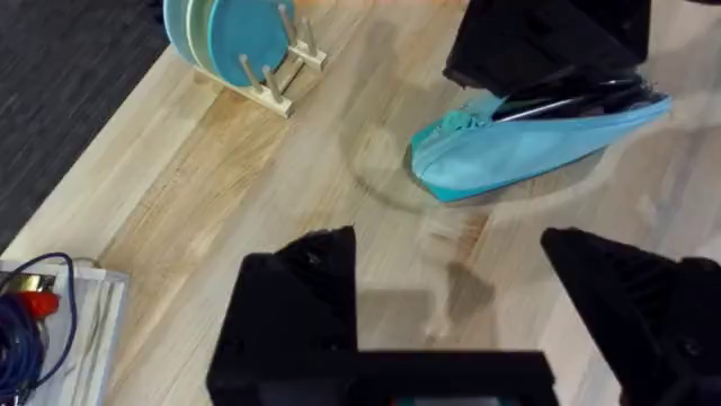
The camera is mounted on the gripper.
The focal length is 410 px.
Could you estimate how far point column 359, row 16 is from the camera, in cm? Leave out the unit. 47.7
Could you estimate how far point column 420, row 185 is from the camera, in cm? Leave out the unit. 42.3
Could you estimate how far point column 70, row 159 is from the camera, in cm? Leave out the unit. 139.8
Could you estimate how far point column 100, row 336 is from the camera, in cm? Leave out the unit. 38.3
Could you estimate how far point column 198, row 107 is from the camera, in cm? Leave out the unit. 45.1
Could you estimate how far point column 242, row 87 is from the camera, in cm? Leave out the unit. 43.5
